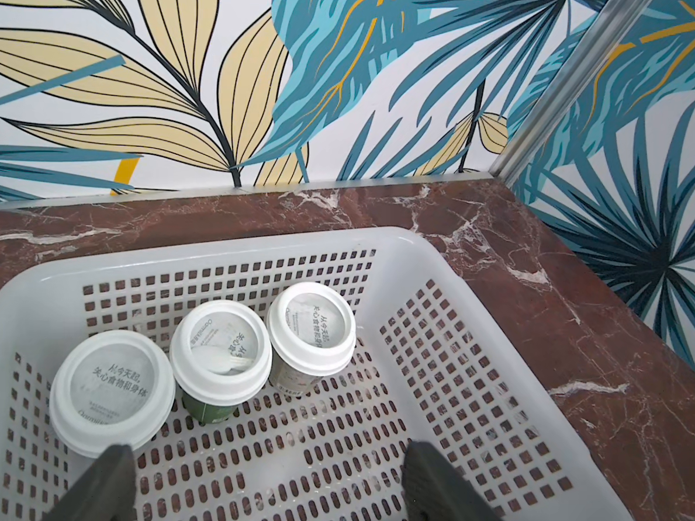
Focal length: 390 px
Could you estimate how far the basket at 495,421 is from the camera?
33.6 centimeters, roughly.

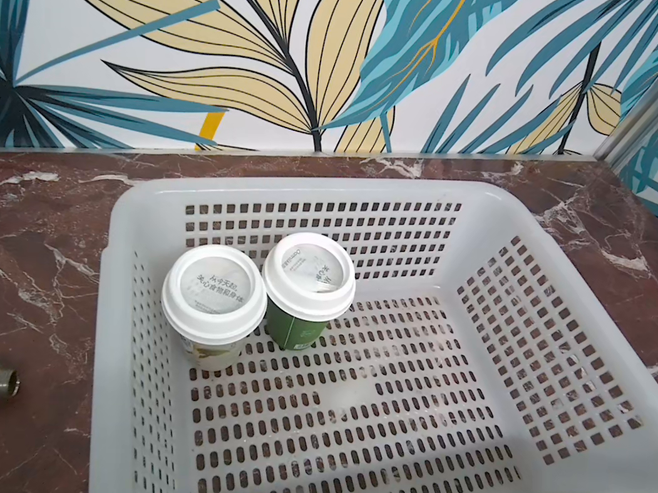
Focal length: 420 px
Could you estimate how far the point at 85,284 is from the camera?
34.6 centimeters, roughly.

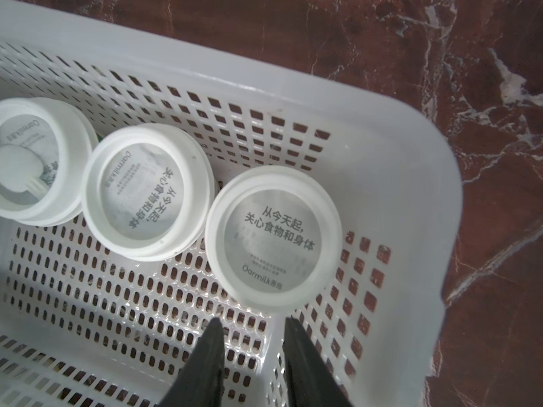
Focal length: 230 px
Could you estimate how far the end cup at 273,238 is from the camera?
11.8 centimeters, roughly.

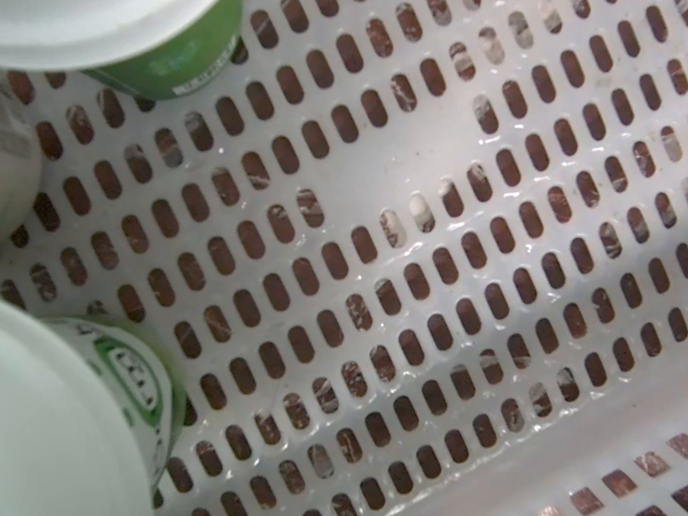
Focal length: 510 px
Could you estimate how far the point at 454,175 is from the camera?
15.2 centimeters, roughly.

